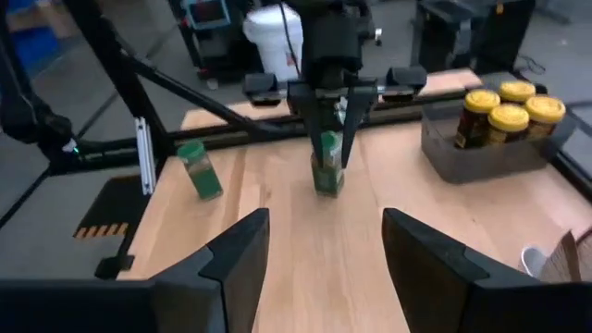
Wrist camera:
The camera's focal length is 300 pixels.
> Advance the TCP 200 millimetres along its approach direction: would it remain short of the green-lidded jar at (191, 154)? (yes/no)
Yes
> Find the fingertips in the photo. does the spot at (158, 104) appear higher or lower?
In the photo, the spot at (158, 104) appears higher than the fingertips.
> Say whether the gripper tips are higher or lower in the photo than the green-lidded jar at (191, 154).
The gripper tips are lower in the photo.
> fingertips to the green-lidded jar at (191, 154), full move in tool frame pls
Shift 0.184 metres to the left, 0.097 metres down and 0.369 metres forward.
